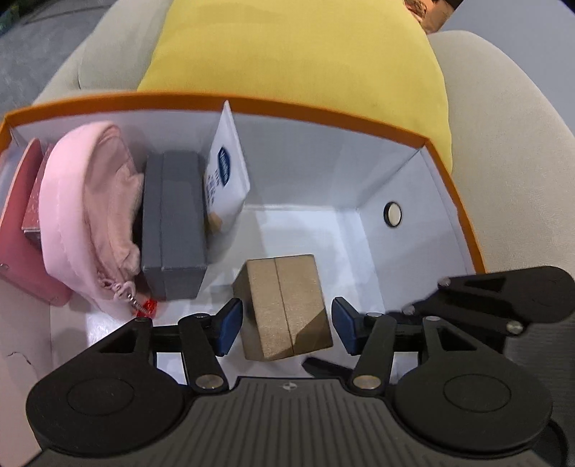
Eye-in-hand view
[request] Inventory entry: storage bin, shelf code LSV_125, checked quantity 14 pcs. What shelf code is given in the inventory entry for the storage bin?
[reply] The shelf code is LSV_125.
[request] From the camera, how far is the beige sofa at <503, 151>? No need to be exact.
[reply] approximately 302 mm
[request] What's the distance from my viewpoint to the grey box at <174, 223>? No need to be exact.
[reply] approximately 125 mm
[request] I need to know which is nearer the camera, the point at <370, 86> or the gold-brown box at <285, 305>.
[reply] the gold-brown box at <285, 305>
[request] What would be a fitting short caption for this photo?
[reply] Gripper reaching into a storage box
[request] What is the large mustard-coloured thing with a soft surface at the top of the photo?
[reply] It looks like a cushion resting on the sofa.
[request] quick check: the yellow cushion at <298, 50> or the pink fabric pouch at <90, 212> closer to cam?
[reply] the pink fabric pouch
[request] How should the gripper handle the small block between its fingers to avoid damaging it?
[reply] Hold it by its opposite sides with gentle, even pressure, and lift it straight up clear of the walls.
